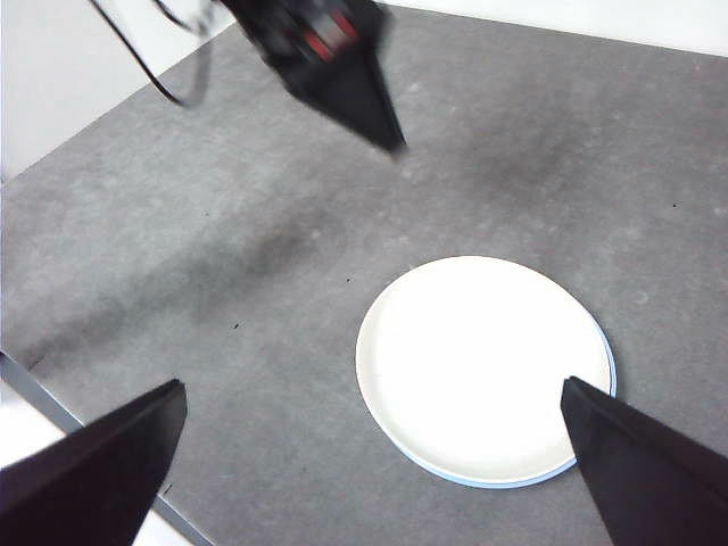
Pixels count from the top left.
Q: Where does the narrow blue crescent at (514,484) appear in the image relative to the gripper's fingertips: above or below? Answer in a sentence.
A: The narrow blue crescent at (514,484) appears below the gripper's fingertips in the image.
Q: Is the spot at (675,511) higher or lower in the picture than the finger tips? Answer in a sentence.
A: The spot at (675,511) is lower in the picture.
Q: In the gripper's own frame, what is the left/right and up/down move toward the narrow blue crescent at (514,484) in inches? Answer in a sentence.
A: The planar move that aligns the end effector with the narrow blue crescent at (514,484) is 4.0 in to the right and 8.1 in down.
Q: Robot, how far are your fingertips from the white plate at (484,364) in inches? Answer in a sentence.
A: The white plate at (484,364) is located 13.4 in from the end effector's fingertips.
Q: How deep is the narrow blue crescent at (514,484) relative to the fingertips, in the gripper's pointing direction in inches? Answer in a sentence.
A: For the fingertips to be even with the narrow blue crescent at (514,484), the arm must advance 7.3 in.
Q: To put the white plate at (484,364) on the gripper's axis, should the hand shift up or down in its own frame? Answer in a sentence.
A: For pointing at the white plate at (484,364), the required vertical shift in the gripper's frame is down.
